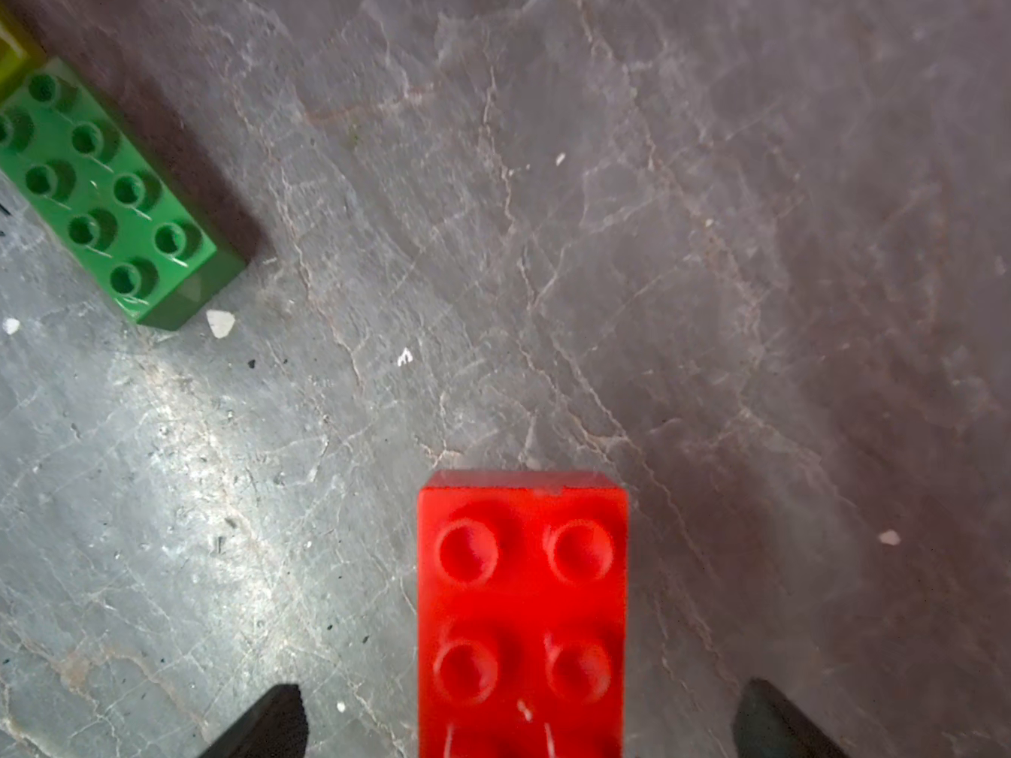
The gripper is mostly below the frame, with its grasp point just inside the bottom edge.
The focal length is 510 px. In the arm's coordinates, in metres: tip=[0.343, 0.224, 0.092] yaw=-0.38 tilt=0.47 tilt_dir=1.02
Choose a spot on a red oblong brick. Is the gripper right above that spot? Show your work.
Red oblong brick: pixel (522, 653)
Spot straight below the gripper: (517, 719)
Offset right in the picture ≈ -0.001 m
Offset up in the picture ≈ 0.020 m
Picture right, in the arm's axes = (cos(yaw), sin(yaw)) = (cos(-0.38), sin(-0.38)) = (0.929, -0.371)
Picture up, in the arm's axes = (-sin(yaw), cos(yaw)) = (0.371, 0.929)
Move = offset right × picture right + offset up × picture up = -0.001 × (0.929, -0.371) + 0.020 × (0.371, 0.929) = (0.006, 0.019) m
New position = tip + move = (0.343, 0.224) + (0.006, 0.019) = (0.349, 0.243) m
Length of the move = √(0.006² + 0.019²) = 0.01992 m
Lined up (within 0.02 m)? 0.01992 < 0.02, so yes
